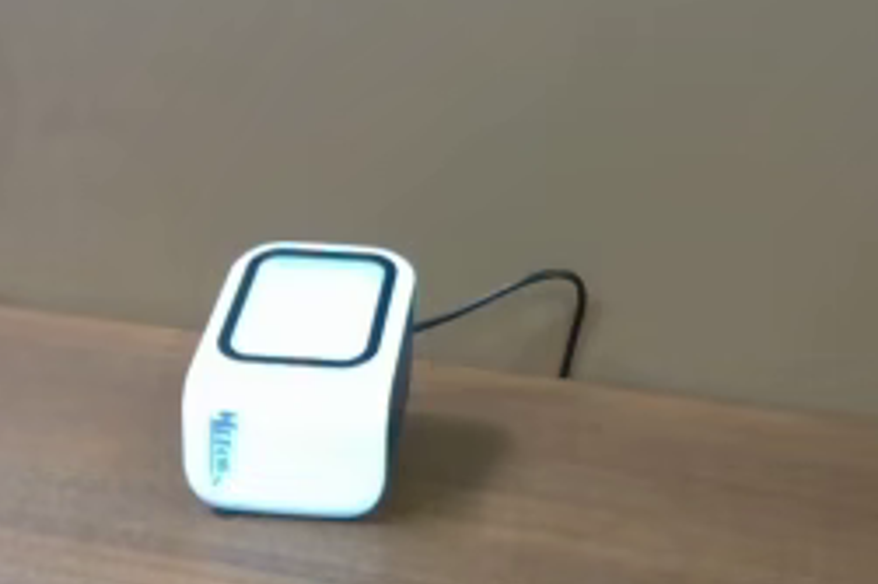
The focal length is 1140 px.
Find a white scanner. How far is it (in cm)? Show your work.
Location: (292, 400)
Edges: (192, 372), (404, 386)
Apparent size = √((404 − 192)² + (386 − 372)²) = 212 px
Real size ≈ 9.2 cm
Distance from the camera = focal length × real size ÷ apparent size = 1140 × 9.2 ÷ 212 = 49.5 cm
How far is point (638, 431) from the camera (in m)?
0.596
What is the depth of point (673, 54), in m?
0.566
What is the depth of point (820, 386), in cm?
62.3
